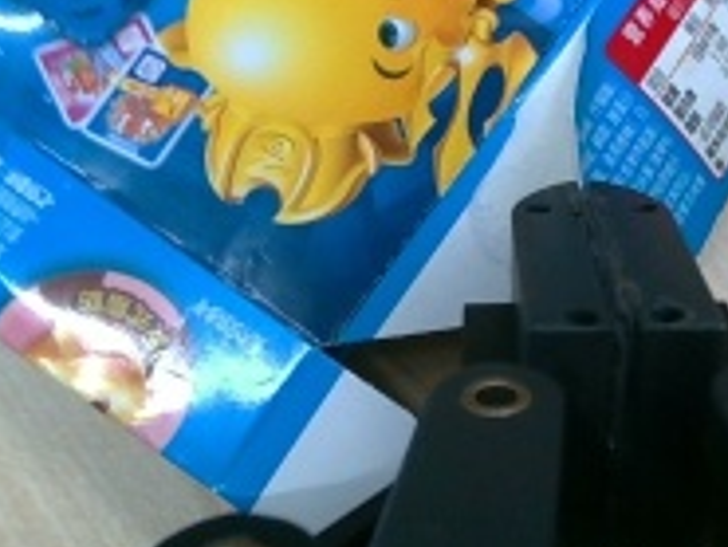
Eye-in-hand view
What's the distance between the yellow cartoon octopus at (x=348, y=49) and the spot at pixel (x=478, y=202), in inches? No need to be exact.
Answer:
roughly 1 inch
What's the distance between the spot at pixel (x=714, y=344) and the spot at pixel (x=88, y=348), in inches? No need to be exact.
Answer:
roughly 3 inches
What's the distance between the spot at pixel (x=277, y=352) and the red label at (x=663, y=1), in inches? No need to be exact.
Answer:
roughly 3 inches
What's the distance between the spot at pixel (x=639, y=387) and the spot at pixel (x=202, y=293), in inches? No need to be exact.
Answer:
roughly 2 inches
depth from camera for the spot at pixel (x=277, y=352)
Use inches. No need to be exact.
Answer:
4 inches.
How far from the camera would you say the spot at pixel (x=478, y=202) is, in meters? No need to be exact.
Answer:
0.11 meters from the camera.
